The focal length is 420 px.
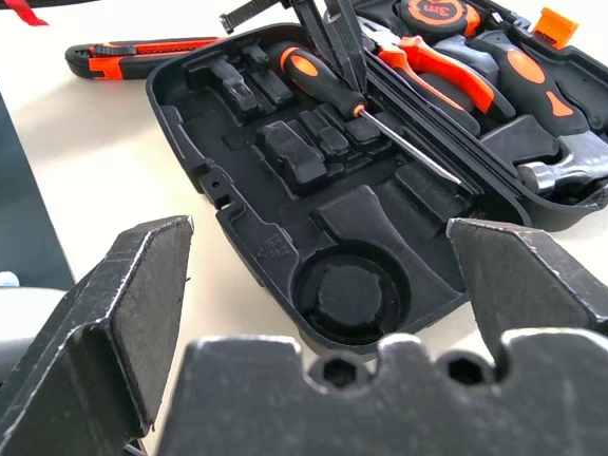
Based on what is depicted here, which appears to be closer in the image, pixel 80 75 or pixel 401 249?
pixel 401 249

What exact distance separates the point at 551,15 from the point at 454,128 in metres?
0.135

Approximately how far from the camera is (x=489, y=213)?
239mm

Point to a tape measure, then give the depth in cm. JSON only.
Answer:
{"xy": [438, 11], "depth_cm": 32.9}

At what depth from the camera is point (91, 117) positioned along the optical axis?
28.4 centimetres

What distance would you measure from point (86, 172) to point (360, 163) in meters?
0.171

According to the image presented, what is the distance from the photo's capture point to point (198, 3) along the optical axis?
36.1 centimetres

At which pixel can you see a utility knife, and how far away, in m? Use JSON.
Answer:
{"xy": [134, 54], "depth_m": 0.298}

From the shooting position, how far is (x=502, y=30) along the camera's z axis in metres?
0.323

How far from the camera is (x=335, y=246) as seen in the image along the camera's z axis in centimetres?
21.7

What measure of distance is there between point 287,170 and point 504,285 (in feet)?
0.577

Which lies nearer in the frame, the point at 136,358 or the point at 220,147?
the point at 136,358

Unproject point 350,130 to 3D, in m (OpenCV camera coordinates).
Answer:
(0.029, -0.061, 0.261)

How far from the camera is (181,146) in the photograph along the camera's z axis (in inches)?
9.64

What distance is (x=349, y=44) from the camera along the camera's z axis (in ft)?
0.873

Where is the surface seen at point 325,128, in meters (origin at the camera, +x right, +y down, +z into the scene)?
(0.013, -0.062, 0.260)

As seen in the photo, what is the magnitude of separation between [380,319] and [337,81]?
0.520 ft

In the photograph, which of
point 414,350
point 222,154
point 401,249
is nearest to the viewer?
point 414,350

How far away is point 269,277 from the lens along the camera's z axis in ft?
0.662
